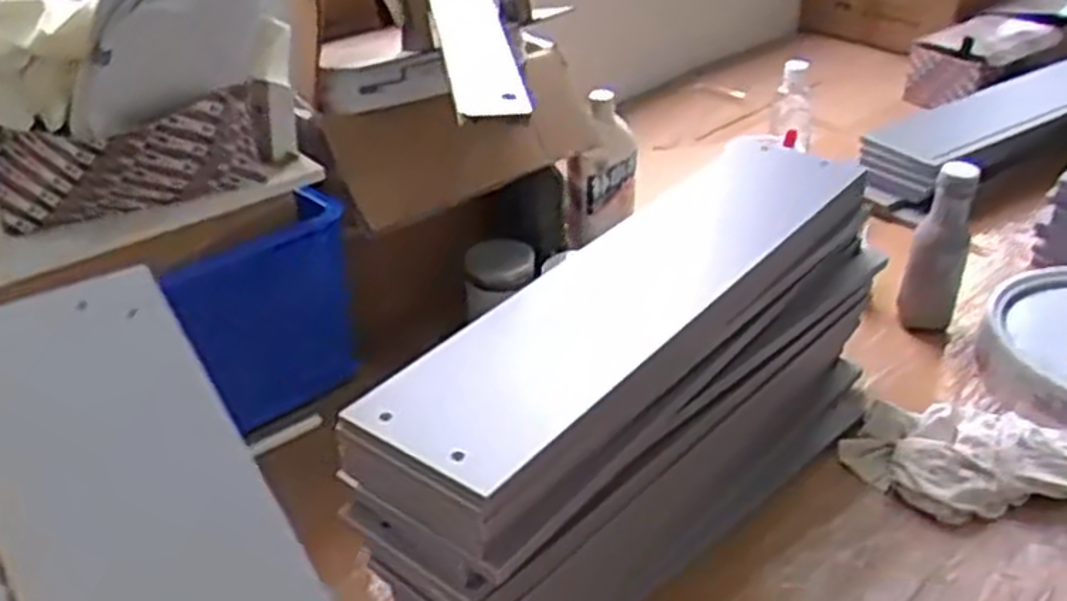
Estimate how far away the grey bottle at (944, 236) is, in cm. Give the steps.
Opposite edges: (962, 161), (918, 331)
Actual size ≈ 21.8 cm
Size in pixels = sqrt((962 - 918)^2 + (331 - 161)^2) = 176 px
Focal length ≈ 970 px
Distance = focal length * actual size / size in pixels = 970 * 21.8 / 176 = 120.1 cm
